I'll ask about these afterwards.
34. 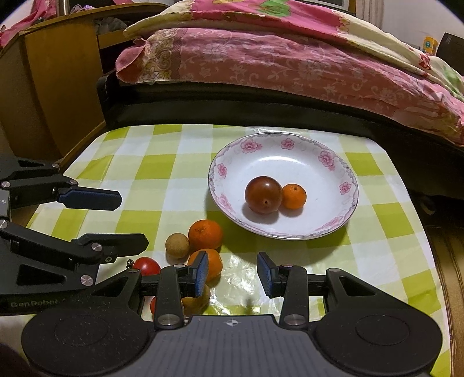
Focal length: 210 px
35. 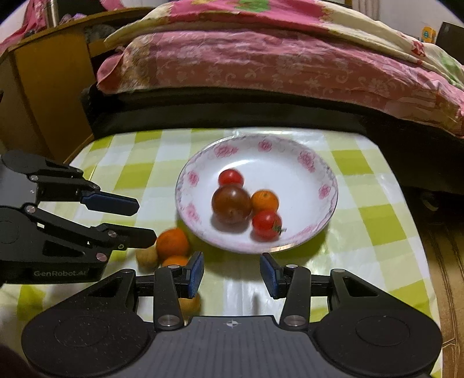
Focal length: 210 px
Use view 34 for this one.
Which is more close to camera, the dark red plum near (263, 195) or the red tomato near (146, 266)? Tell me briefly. The red tomato.
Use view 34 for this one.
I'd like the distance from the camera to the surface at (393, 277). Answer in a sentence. The camera is 0.179 meters from the surface at (393, 277).
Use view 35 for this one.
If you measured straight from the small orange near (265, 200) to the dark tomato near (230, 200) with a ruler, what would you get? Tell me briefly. ~0.036 meters
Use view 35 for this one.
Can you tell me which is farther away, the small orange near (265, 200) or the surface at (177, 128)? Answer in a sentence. The surface at (177, 128) is further away.
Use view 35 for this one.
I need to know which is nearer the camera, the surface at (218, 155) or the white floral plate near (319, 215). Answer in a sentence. The white floral plate near (319, 215) is the nearer one.
